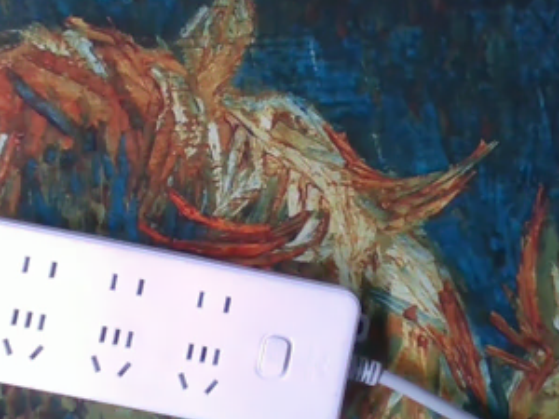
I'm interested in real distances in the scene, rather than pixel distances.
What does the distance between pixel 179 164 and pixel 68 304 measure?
0.291 ft

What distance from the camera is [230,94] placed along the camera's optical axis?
0.424 metres

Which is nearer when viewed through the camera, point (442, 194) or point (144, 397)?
point (144, 397)

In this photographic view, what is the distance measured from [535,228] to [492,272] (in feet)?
0.103

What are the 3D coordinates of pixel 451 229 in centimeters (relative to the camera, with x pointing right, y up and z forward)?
(8.7, -1.0, 43.1)

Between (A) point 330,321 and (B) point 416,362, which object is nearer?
(A) point 330,321

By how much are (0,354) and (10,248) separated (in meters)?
0.050

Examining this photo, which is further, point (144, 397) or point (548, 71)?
point (548, 71)

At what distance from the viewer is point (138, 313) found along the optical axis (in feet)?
1.295

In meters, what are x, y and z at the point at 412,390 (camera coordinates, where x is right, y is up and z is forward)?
(0.065, -0.089, 0.417)

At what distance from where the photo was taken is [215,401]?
15.64 inches

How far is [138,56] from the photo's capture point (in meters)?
0.421

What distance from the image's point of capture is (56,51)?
419 mm

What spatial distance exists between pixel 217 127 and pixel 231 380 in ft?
0.413

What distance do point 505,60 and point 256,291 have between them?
17.4 cm

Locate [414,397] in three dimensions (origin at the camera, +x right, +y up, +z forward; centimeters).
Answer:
(6.6, -9.2, 41.7)

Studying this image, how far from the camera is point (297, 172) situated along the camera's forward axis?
0.426 metres

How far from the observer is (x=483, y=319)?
0.432m

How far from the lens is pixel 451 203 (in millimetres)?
431

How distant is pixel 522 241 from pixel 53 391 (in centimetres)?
24.4

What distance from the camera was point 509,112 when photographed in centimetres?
43.3
